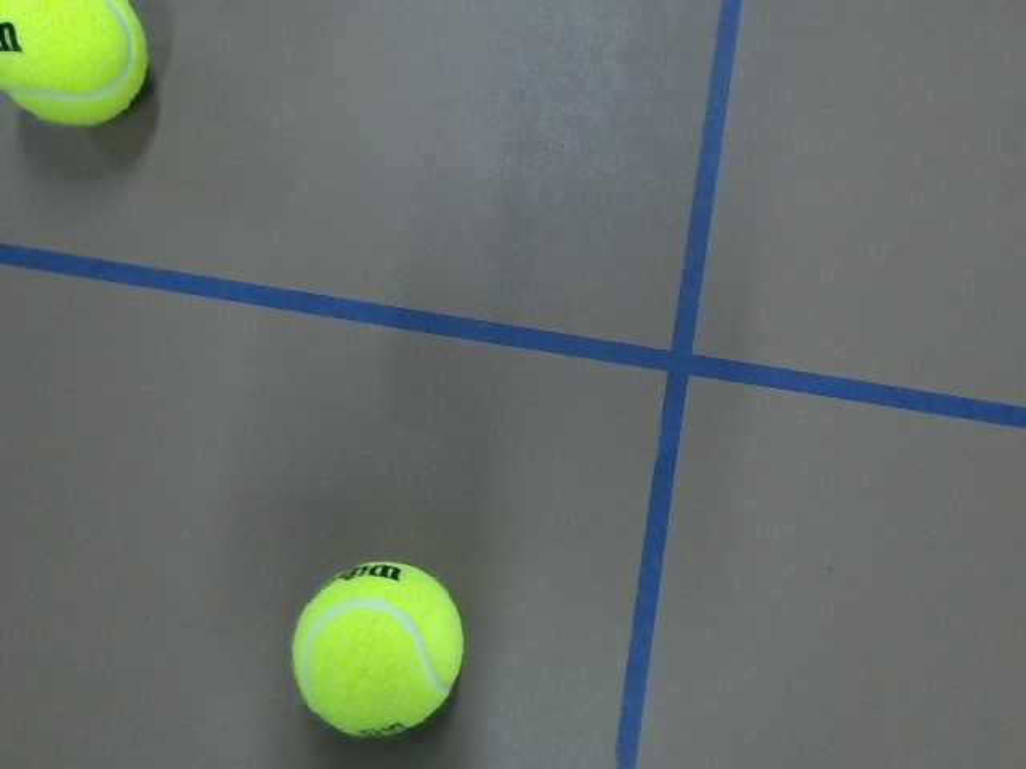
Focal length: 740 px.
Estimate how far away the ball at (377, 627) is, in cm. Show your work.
True span ~ 6.6 cm
Edges: (377, 563), (377, 736)
Span in the image = 736 - 563 = 173 px
Distance = focal length * true span / span in the image = 740 * 6.6 / 173 = 28.2 cm
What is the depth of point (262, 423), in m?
0.354
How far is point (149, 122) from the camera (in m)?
0.366
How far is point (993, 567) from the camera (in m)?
0.346
